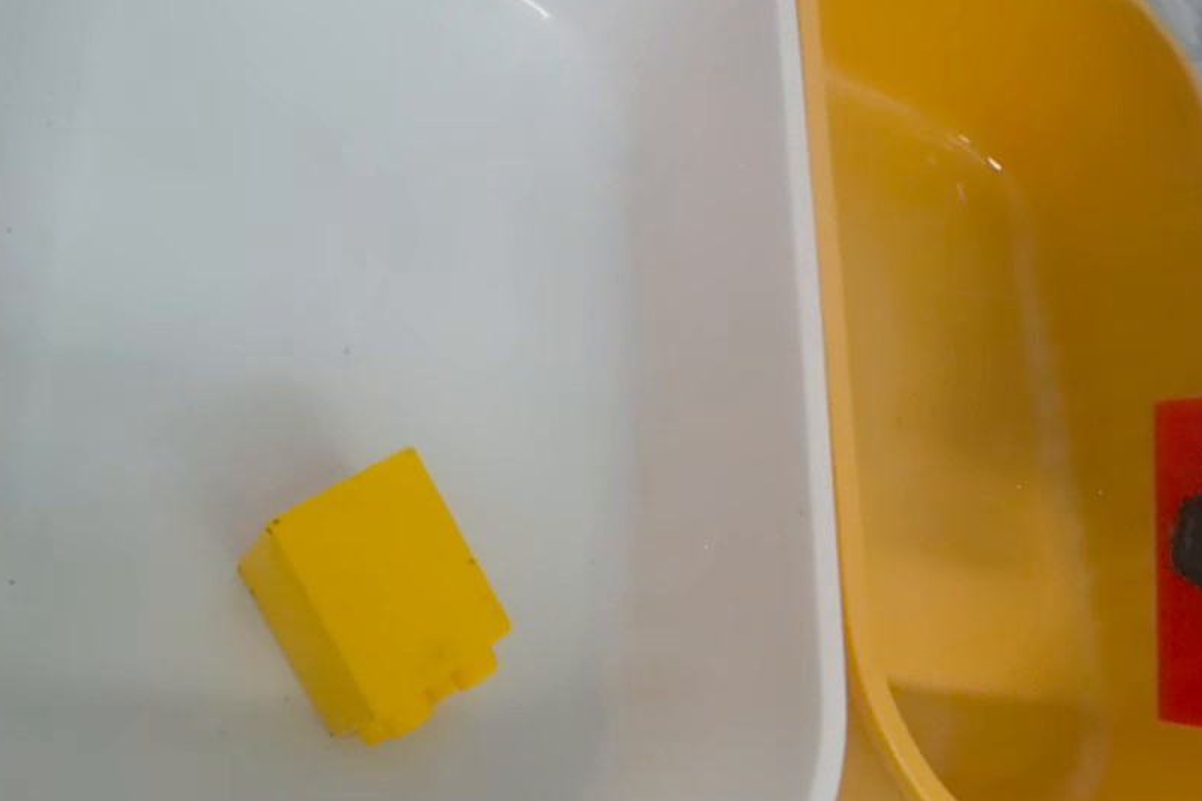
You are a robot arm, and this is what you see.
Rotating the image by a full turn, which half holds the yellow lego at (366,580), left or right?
left
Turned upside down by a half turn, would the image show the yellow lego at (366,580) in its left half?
no
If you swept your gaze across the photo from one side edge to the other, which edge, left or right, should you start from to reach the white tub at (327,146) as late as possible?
right
